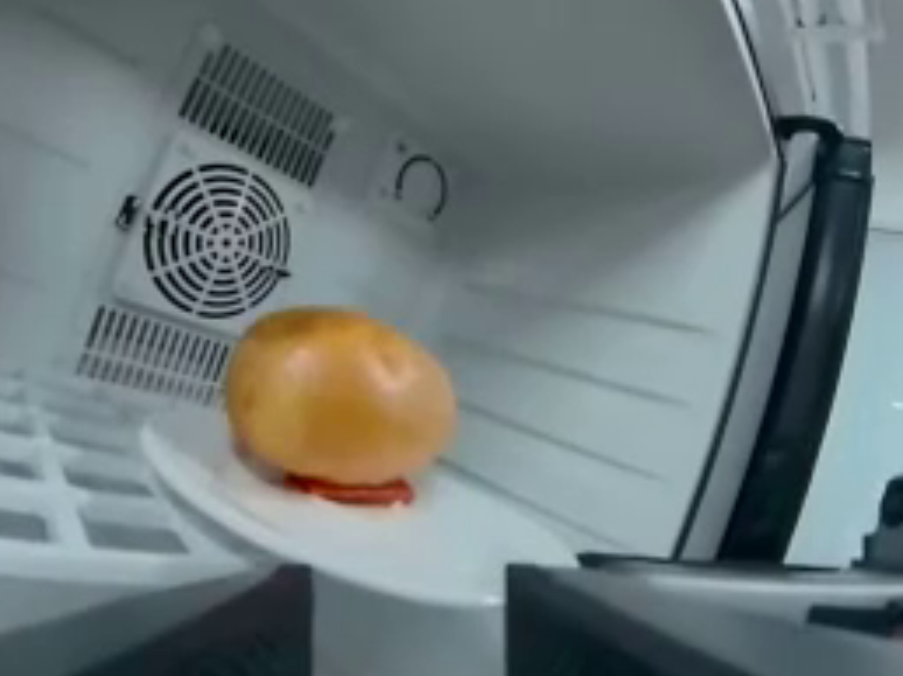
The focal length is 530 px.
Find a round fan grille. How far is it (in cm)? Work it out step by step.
Position in the image: (218, 232)
Opposite edges: (217, 162), (217, 316)
Size in the image = 316 − 162 = 154 px
Real size ≈ 8.1 cm
Distance = focal length × real size ÷ size in the image = 530 × 8.1 ÷ 154 = 27.9 cm
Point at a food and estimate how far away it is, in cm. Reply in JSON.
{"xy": [341, 401], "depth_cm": 13.6}
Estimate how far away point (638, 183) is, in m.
0.31
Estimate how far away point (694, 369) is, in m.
0.26
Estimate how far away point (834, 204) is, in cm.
24.4
